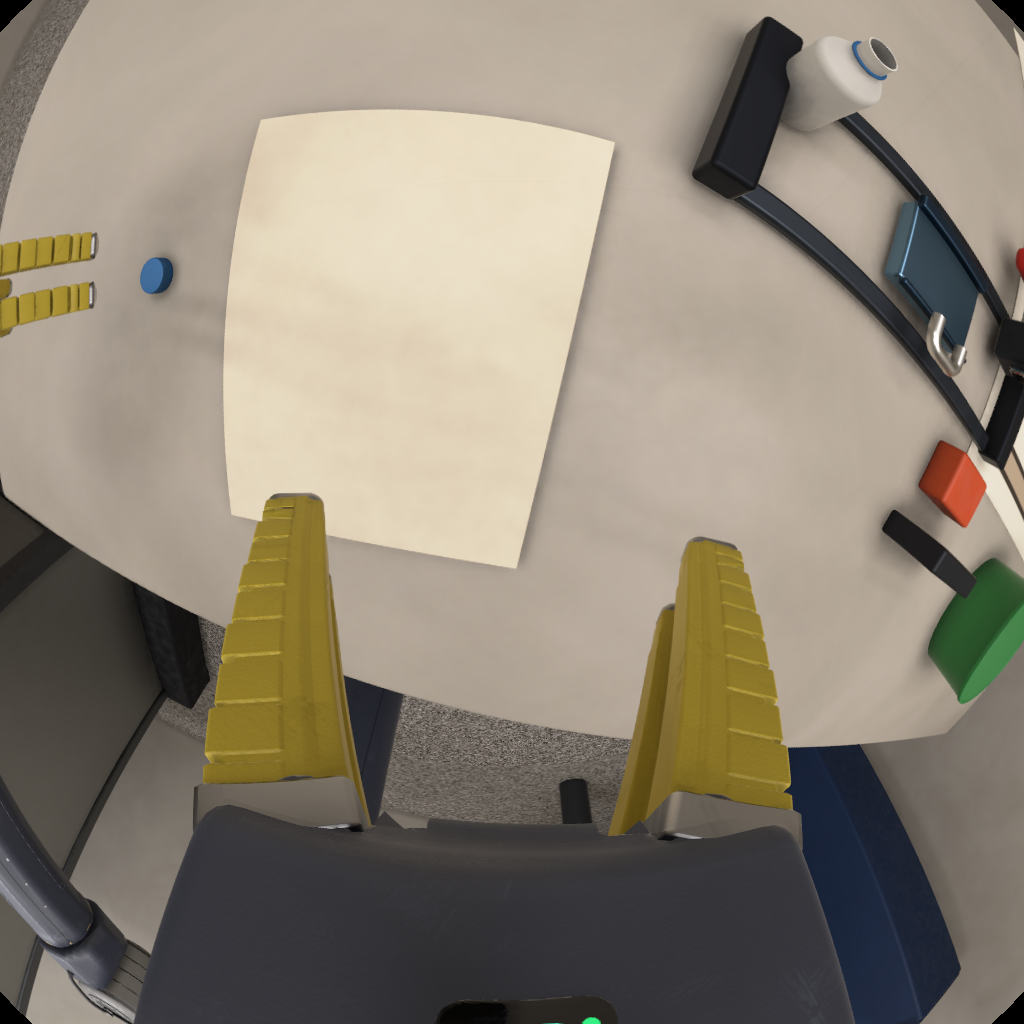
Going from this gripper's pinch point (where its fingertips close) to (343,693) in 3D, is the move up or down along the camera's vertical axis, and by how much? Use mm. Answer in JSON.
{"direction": "down", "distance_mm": 28}

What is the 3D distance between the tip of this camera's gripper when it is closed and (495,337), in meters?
0.201

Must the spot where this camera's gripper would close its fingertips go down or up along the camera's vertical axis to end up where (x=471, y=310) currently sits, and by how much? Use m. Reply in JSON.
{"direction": "up", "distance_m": 0.162}

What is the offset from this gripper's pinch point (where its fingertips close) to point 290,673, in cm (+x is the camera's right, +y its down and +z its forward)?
(-3.7, 0.9, -8.0)

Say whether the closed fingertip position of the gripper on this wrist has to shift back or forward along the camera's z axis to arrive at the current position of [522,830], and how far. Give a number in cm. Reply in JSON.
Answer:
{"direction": "back", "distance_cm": 9.8}

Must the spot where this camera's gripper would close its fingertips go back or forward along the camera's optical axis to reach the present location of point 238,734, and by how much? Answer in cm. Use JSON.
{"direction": "back", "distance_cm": 9.5}

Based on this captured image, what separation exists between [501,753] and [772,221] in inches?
83.66

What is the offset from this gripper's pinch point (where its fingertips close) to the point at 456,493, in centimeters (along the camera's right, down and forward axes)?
(-4.2, -3.5, 19.4)

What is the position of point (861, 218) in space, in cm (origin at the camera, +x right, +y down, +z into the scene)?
(32.5, -27.3, 22.7)

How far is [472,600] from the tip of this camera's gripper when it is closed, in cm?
26.8

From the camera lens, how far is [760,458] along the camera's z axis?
33.8cm

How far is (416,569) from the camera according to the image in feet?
1.268

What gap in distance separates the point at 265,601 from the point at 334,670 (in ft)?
0.074

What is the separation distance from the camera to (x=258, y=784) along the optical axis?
1.70 inches

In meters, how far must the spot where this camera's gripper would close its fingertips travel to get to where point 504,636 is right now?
0.300

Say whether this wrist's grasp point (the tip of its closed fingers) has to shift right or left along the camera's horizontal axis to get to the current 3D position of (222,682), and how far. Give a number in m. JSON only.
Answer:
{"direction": "left", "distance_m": 0.048}

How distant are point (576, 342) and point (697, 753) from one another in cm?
29.1

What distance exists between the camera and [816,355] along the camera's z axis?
11.53 inches

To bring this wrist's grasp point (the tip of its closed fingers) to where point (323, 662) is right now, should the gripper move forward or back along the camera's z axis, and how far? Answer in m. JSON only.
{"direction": "back", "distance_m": 0.075}

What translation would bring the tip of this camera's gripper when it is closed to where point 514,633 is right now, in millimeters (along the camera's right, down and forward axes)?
(6, 105, 277)
